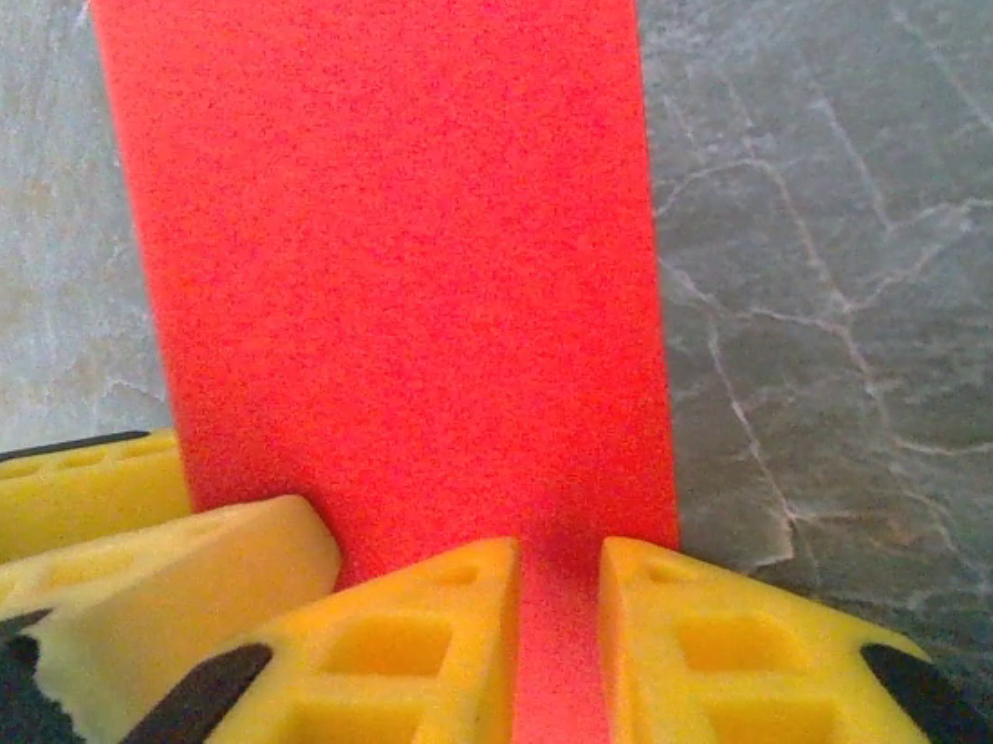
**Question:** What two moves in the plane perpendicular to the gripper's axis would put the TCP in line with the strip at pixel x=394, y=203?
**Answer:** In the tool frame, pointing the fingers straight at the strip at pixel x=394, y=203 calls for a shift of 2.4 cm left and 4.3 cm up.

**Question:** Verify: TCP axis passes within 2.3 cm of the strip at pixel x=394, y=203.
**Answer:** no

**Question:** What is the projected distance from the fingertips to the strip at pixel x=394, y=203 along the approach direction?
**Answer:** The forward offset of the strip at pixel x=394, y=203 from the gripper's fingertips along the tool axis is 2.5 cm.

